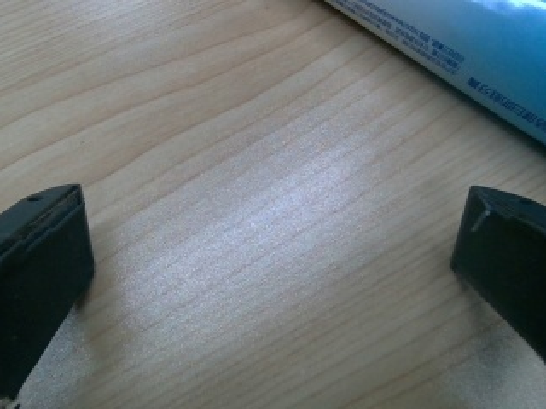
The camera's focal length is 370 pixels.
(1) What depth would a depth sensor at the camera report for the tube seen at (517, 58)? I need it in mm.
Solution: 101
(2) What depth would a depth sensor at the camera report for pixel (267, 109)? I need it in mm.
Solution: 117
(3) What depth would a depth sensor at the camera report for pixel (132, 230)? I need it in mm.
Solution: 99
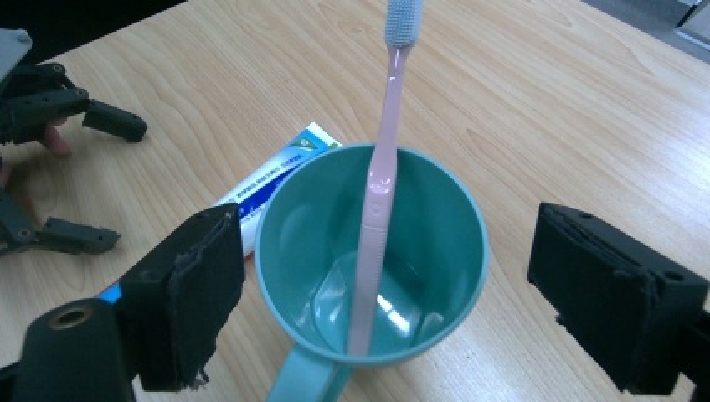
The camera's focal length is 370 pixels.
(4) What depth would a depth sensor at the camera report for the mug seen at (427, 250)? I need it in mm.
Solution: 193
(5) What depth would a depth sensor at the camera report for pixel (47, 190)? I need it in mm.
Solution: 279
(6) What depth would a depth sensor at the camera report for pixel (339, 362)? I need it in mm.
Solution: 119
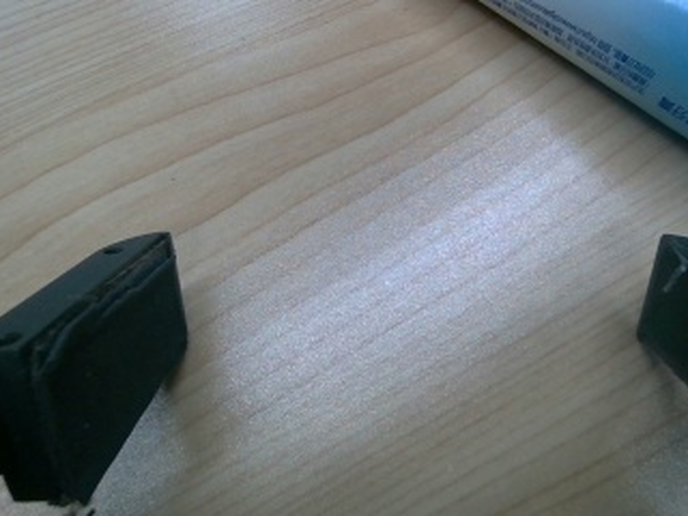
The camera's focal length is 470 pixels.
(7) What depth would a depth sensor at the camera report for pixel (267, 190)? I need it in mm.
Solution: 112
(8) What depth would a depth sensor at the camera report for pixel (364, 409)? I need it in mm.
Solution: 92
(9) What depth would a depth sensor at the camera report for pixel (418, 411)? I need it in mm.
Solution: 92
